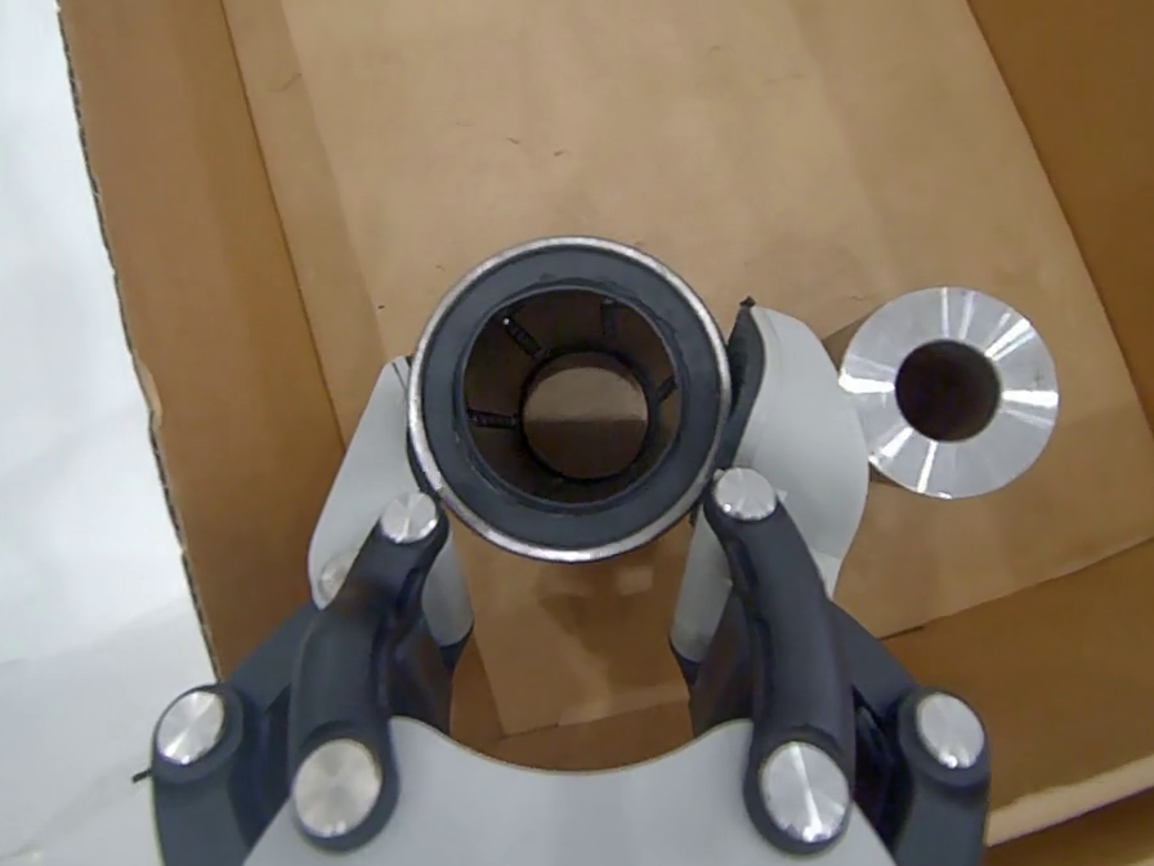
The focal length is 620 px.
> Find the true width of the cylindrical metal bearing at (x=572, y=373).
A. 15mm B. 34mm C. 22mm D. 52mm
D
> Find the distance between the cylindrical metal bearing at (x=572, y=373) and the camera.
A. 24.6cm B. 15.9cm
B
